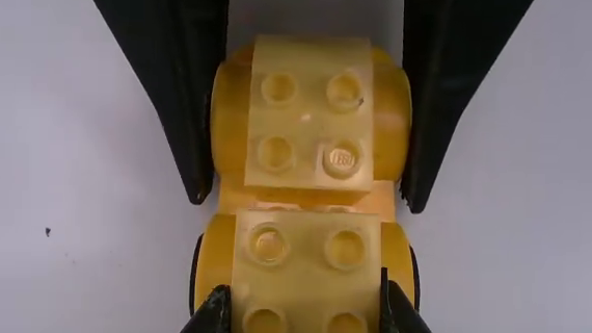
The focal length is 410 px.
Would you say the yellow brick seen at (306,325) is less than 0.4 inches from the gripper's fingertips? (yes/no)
No
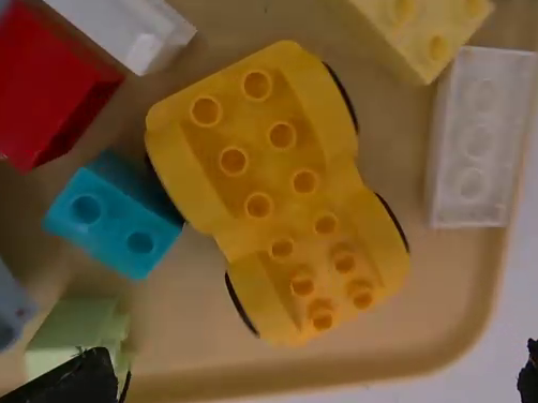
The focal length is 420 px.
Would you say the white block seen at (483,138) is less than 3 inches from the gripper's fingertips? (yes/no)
No
